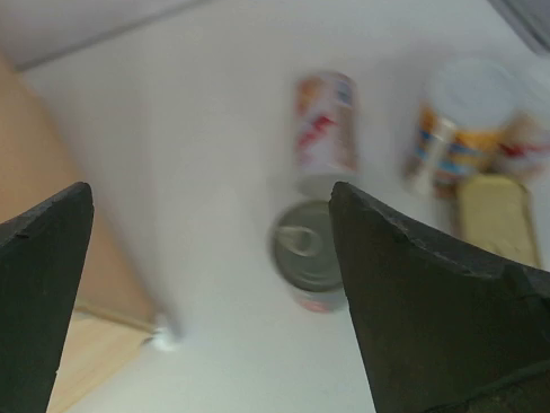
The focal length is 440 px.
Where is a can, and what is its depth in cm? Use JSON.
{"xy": [326, 146], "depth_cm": 42.8}
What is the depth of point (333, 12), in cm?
59.0
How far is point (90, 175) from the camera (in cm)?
55.7
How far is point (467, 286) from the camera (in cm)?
7.1
